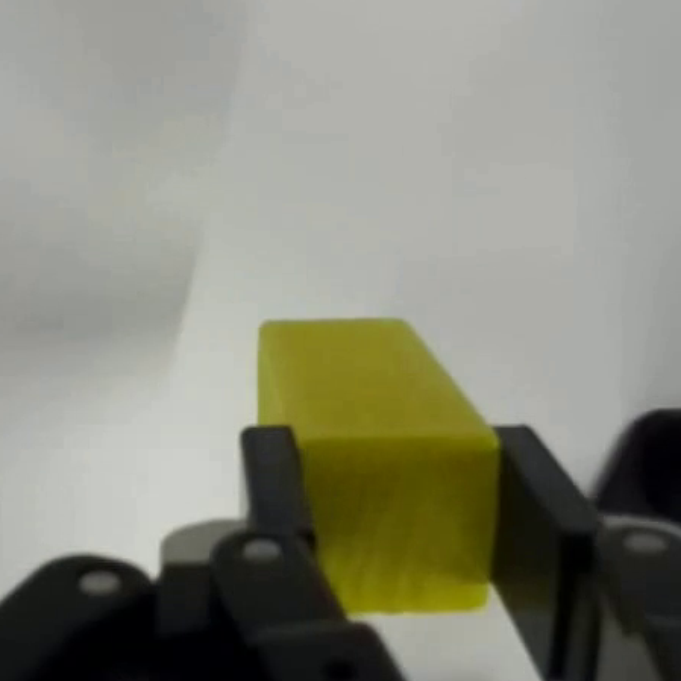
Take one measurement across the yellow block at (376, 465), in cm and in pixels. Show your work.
Physical size ≈ 2.7 cm
Endpoints: (302, 467), (498, 462)
Apparent size = √((498 - 302)² + (467 - 462)²) = 196 px
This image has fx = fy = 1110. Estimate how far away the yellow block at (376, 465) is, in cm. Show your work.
Distance from the camera = focal length · physical size / apparent size = 1110 · 2.7 / 196 = 15.3 cm
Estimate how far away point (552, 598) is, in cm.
13.6
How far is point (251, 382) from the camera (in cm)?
26.7
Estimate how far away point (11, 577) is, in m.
0.277
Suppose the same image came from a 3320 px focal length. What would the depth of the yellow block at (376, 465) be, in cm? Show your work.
Distance from the camera = focal length · physical size / apparent size = 3320 · 2.7 / 196 = 45.7 cm
